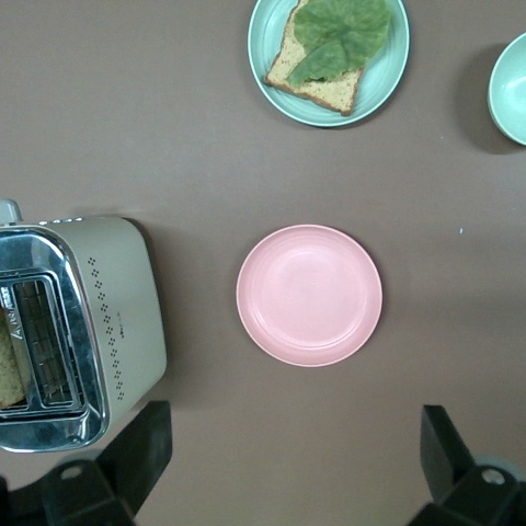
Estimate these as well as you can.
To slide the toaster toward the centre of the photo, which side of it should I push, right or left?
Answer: left
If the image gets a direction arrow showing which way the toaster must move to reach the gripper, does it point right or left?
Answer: right
